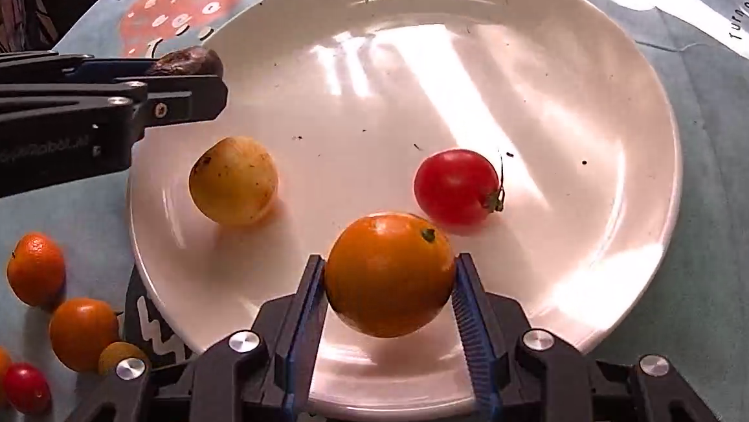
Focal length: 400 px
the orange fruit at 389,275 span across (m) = 0.036
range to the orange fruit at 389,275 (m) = 0.101
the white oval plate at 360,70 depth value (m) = 0.221
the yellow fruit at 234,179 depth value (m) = 0.147
